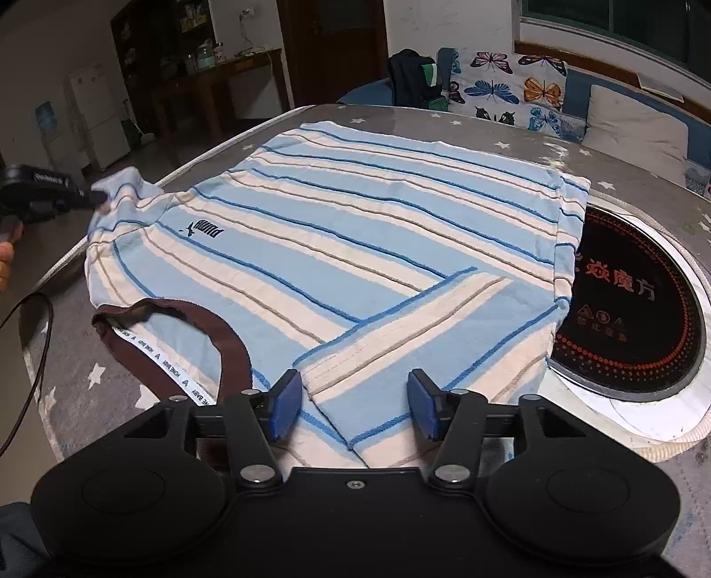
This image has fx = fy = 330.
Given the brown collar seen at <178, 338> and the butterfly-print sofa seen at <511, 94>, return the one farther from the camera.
I think the butterfly-print sofa.
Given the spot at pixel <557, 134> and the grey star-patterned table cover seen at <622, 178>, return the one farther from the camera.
I think the spot at pixel <557, 134>.
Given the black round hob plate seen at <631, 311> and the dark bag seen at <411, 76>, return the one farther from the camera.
I think the dark bag.
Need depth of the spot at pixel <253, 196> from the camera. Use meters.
Close to 0.335 m.
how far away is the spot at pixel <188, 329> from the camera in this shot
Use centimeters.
Close to 21.1 cm.
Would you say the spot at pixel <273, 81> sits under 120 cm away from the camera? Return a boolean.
False
